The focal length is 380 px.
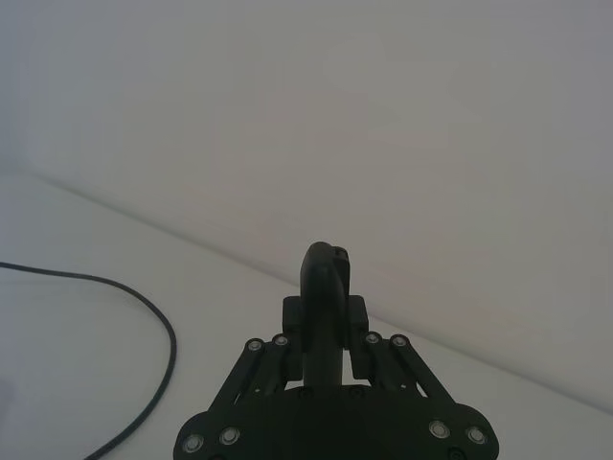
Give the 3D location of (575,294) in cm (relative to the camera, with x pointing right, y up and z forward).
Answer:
(22.6, -5.5, 31.5)

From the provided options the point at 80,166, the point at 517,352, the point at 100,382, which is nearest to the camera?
the point at 100,382

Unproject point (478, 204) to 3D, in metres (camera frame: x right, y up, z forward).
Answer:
(0.145, 0.022, 0.319)

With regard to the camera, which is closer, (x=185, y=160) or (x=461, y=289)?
(x=461, y=289)

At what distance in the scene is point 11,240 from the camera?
441 mm

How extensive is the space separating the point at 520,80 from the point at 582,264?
6.14 inches

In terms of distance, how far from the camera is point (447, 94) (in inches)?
11.56

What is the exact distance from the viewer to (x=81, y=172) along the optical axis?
0.535 m

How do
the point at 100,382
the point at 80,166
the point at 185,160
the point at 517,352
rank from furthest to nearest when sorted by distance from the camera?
the point at 80,166 → the point at 185,160 → the point at 517,352 → the point at 100,382

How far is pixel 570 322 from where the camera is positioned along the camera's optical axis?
0.327 metres

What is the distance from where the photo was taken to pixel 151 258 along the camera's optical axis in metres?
0.435

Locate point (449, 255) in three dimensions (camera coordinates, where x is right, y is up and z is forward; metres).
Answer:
(0.131, -0.024, 0.349)

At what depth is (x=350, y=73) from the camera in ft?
1.044

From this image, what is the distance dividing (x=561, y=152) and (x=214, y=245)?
368mm

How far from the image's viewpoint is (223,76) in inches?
14.49

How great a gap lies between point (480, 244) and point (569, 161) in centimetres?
9.4

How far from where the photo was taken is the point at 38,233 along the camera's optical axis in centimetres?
46.0

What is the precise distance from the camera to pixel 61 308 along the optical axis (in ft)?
1.148

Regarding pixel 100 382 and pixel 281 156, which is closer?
pixel 100 382

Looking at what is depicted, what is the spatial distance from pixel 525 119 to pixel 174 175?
0.366 meters

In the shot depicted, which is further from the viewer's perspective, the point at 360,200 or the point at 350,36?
the point at 360,200

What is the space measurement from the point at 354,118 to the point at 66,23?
0.358m

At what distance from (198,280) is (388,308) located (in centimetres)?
20.6
